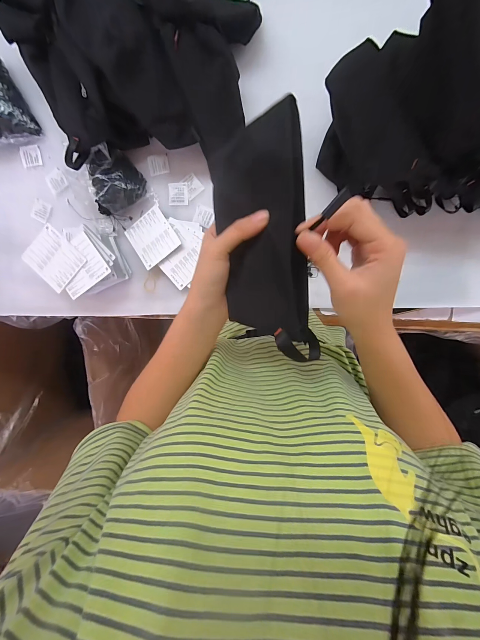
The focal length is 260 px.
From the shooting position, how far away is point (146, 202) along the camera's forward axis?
20.57 inches

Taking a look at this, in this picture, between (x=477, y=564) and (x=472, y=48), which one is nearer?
(x=477, y=564)

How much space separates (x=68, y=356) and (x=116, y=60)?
1.22m

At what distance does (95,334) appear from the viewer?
2.561ft

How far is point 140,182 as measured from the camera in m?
0.51

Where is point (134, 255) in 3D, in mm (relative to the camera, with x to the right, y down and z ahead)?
(-219, -134, 533)

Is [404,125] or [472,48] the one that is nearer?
[472,48]

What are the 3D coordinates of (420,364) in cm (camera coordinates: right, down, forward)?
(70.8, 17.3, 100.5)

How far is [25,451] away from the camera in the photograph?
1.05 metres

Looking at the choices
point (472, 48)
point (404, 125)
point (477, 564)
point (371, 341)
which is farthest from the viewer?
point (404, 125)

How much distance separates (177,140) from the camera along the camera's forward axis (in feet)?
1.45

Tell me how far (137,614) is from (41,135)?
29.28 inches

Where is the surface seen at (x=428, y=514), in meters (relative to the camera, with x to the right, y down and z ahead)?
(0.125, 0.129, 0.169)

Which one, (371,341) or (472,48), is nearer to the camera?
(371,341)

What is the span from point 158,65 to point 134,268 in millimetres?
332

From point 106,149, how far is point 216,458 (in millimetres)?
537

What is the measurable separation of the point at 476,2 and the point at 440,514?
1.550ft

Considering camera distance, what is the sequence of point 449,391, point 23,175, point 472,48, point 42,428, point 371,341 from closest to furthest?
point 371,341, point 472,48, point 23,175, point 449,391, point 42,428

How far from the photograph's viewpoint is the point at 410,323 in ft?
1.73

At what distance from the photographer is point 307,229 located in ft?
0.66

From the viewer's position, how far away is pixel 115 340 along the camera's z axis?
884mm

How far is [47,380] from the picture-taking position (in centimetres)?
116.3

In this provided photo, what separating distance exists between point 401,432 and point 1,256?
796mm
